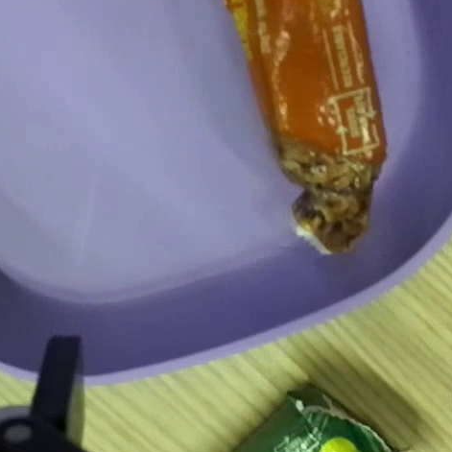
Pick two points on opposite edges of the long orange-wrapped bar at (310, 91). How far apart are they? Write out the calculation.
Real size ≈ 2.9 cm
Opposite edges: (258, 101), (374, 80)
Size in pixels = √((374 − 258)² + (101 − 80)²) = 118 px
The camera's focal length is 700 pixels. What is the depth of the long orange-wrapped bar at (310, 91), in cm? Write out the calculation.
Distance = focal length × real size / size in pixels = 700 × 2.9 / 118 = 17.2 cm
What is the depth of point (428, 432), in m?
0.231
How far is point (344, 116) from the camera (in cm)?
17.9
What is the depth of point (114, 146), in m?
0.215
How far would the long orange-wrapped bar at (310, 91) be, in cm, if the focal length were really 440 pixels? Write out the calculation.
Distance = focal length × real size / size in pixels = 440 × 2.9 / 118 = 10.8 cm
